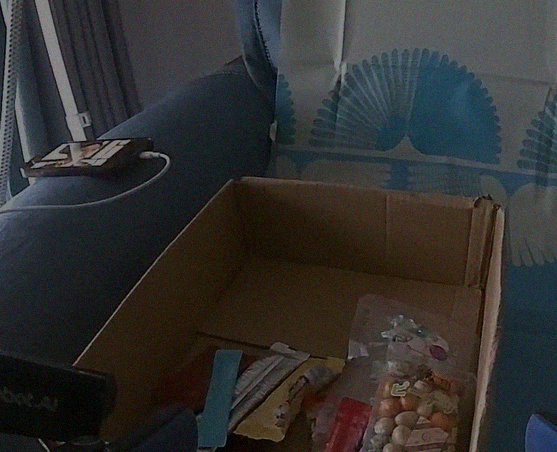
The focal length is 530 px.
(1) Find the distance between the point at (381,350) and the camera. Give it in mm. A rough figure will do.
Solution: ~427 mm
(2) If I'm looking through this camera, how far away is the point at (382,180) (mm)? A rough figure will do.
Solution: ~734 mm
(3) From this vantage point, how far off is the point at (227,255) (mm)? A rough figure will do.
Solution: ~573 mm
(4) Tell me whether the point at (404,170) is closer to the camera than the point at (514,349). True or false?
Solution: False
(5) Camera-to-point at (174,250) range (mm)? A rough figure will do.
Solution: ~482 mm
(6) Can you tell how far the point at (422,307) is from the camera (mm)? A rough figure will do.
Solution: ~514 mm
